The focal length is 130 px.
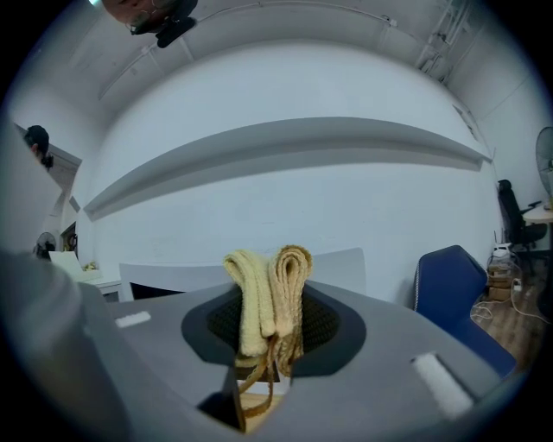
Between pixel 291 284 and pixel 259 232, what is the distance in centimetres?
50.0

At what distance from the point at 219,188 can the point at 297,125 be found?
480 mm

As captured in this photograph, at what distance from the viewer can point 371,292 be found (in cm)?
47.9

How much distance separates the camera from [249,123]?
0.484 meters

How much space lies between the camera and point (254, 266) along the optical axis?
0.087m

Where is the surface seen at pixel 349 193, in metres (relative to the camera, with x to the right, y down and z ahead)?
(0.344, -0.110, 0.568)

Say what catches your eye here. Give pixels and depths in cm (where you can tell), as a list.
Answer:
- cloth (268, 290)
- microwave (341, 264): 13.2 cm

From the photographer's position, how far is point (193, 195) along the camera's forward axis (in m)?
0.636

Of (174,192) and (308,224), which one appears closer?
(308,224)

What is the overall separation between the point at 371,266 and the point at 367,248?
0.291 ft

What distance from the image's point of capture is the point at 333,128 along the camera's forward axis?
53.2 centimetres

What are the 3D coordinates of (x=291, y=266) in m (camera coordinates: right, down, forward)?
(0.010, 0.035, 0.088)

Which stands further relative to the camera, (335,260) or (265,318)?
(335,260)

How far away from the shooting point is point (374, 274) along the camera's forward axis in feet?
1.616

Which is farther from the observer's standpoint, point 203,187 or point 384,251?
point 203,187

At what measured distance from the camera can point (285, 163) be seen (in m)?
0.618

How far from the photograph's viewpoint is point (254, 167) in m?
0.629

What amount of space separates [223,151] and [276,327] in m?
0.751
